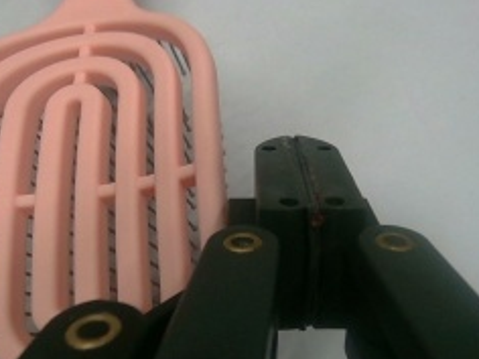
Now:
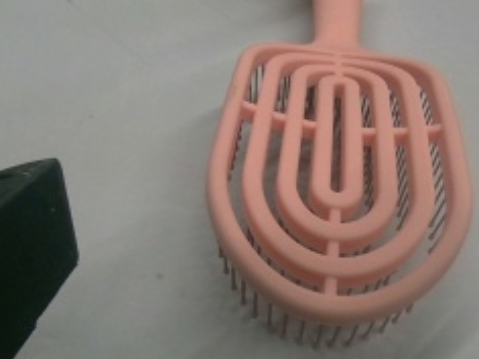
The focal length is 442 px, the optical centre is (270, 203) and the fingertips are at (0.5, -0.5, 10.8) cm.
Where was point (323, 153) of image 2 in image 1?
[41, 249]
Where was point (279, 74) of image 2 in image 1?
out of view
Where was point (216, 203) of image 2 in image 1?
out of view
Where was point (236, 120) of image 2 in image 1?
out of view
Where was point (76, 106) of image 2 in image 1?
out of view
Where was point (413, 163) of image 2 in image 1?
[160, 240]
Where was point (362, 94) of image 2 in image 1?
[108, 114]
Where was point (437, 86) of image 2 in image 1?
[197, 76]
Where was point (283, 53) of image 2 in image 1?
out of view
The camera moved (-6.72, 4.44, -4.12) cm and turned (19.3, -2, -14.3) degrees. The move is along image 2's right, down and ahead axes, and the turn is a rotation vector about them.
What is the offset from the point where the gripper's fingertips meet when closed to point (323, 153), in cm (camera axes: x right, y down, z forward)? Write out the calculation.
Same point in image 1: (41, 249)
Lens distortion: small
Without the rotation = (41, 249) rotated by (-19.3, 2, 14.3) degrees = (21, 345)
Disparity in x = 21 − 323 = -302 px
Pixels from centre = 21 − 270 = -249 px
Depth = (focal length × move right − pixels from centre × move ahead) ÷ disparity = (442 × (-6.72) − (-249) × (-4.12)) ÷ (-302) = (-2970.24 − 1025.88) ÷ (-302) = -3996.12 ÷ (-302) = 13.2 cm
Right of the camera = (x − centre x) × depth ÷ focal length = (323 − 270) × 13.2 ÷ 442 = 1.6 cm
Down from the camera = (y − centre y) × depth ÷ focal length = (153 − 203) × 13.2 ÷ 442 = -1.5 cm
From the fingertips = (right, down, depth) − fingertips = (1.6, -1.5, 13.2) − (0.5, -0.5, 10.8) = (1.1, -1.0, 2.4) cm
Would the fingertips close on that exact spot? no
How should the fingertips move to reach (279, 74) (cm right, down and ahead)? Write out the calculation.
Same point in image 1: out of view, so can't triangulate
Estimated depth ≈ 15.4 cm
Right of the camera = (x − centre x) × depth ÷ focal length = (279 − 270) × 15.4 ÷ 442 = 0.3 cm
Down from the camera = (y − centre y) × depth ÷ focal length = (74 − 203) × 15.4 ÷ 442 = -4.5 cm
From the fingertips = (right, down, depth) − fingertips = (0.3, -4.5, 15.4) − (0.5, -0.5, 10.8) = (-0.2, -4.0, 4.6) cm
Would the fingertips close on that exact spot? no
